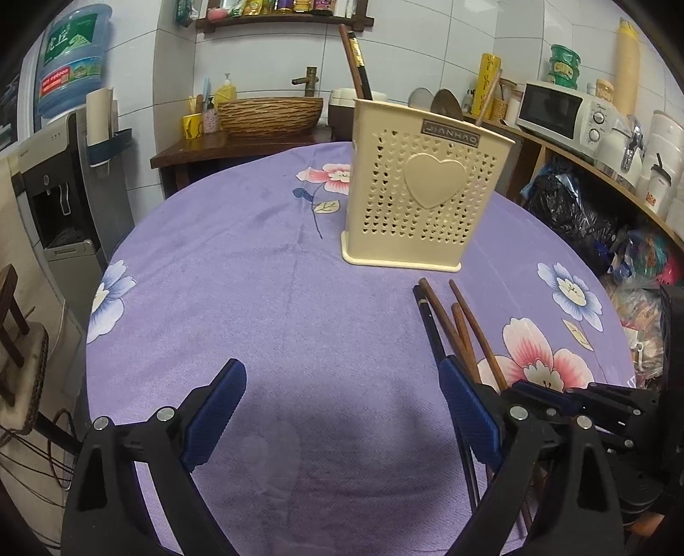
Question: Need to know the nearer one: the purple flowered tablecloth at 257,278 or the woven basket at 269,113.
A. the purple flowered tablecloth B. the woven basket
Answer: A

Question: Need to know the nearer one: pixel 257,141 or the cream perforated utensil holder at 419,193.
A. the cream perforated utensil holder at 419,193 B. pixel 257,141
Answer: A

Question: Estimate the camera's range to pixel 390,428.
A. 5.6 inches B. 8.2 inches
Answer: A

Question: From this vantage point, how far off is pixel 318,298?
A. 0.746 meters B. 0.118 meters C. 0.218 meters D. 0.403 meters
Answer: C

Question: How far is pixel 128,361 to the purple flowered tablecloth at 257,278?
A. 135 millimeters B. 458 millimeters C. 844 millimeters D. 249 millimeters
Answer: A

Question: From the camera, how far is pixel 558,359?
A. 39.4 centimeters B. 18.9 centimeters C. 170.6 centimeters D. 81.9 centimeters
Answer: B

